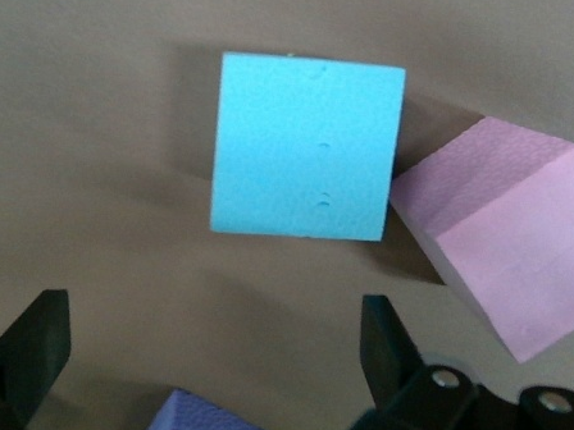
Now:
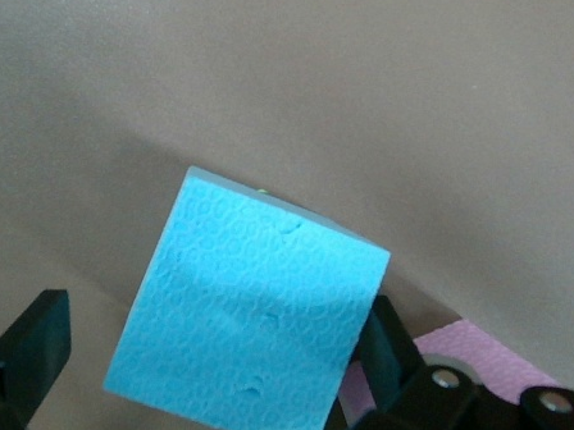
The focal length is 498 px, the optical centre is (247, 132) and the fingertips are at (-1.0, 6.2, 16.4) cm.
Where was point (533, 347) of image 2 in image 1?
[553, 123]
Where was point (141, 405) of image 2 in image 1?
[241, 236]
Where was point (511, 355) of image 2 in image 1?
[535, 135]
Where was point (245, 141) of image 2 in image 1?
[258, 17]
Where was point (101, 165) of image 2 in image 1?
[144, 73]
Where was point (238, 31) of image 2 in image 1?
out of view
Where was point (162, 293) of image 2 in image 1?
[234, 150]
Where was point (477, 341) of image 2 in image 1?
[499, 129]
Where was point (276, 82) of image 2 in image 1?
out of view
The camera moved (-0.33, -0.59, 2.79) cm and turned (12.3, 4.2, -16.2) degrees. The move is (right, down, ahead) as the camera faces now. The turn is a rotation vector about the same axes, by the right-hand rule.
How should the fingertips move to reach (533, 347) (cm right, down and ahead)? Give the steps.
Match in image 1: (553, 123)
Lens distortion: small
With the camera's turn undone = (553, 123) rotated by (-12.3, -4.2, 16.2) degrees = (491, 309)
Disparity in x = 491 − 533 = -42 px
Pixels from centre = 491 − 247 = 244 px
Depth = (focal length × move right − pixels from centre × move ahead) / disparity = (498 × (-0.33) − 244 × 2.79) / (-42) = (-164.34 − 680.76) / (-42) = -845.1 / (-42) = 20.1 cm
Right of the camera ≈ 11.7 cm
Down from the camera ≈ 8.8 cm
From the fingertips = (right, down, depth) − fingertips = (11.7, 8.8, 20.1) − (-1.0, 6.2, 16.4) = (12.7, 2.6, 3.7) cm
If I closed now, would that point be between the fingertips? no
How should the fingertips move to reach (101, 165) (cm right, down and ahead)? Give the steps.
Match in image 1: (144, 73)
Lens distortion: small
With the camera's turn undone = (144, 73) rotated by (-12.3, -4.2, 16.2) degrees = (112, 147)
Disparity in y = 147 − 165 = -18 px
Pixels from centre = 147 − 132 = 15 px
Depth = (focal length × move down − pixels from centre × move ahead) / disparity = (498 × (-0.59) − 15 × 2.79) / (-18) = (-293.82 − 41.85) / (-18) = -335.67 / (-18) = 18.6 cm
Right of the camera = (x − centre x) × depth / focal length = (101 − 247) × 18.6 / 498 = -5.5 cm
Down from the camera = (y − centre y) × depth / focal length = (165 − 132) × 18.6 / 498 = 1.2 cm
From the fingertips = (right, down, depth) − fingertips = (-5.5, 1.2, 18.6) − (-1.0, 6.2, 16.4) = (-4.5, -5.0, 2.2) cm
If I closed now, would that point be between the fingertips? no
